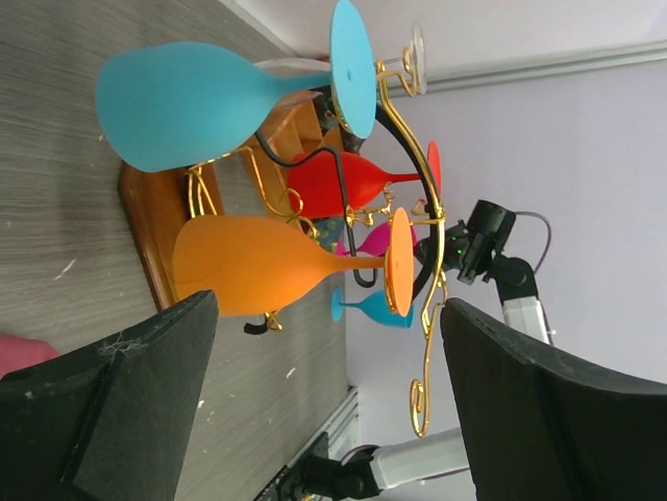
1. depth check: the surface at <212, 57> vs the surface at <548, 20>, which is farther
The surface at <548, 20>.
2. Based on this photo, what's the distance between the surface at <212, 57> and the surface at <548, 20>? [mm]
647 mm.
3. Find the depth of the surface at <412, 63>. [mm]
406 mm.
4. Give the depth of the surface at <388, 421> relative to the camera. [mm]
1023 mm.
